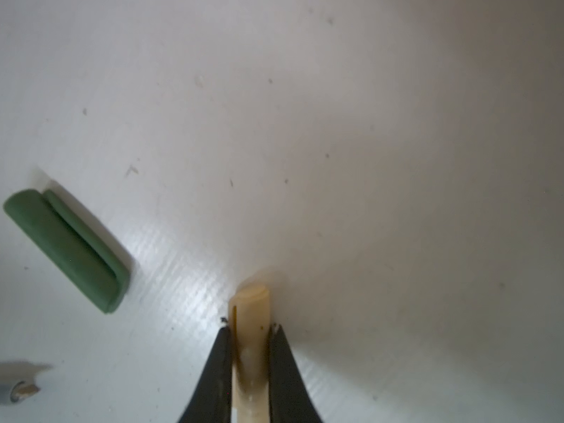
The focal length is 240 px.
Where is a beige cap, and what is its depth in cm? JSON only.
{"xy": [249, 326], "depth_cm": 8.8}
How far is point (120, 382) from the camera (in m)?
0.111
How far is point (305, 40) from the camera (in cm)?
7.9
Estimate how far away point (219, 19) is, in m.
0.081
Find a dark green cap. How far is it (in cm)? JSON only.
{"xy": [67, 249], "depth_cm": 9.3}
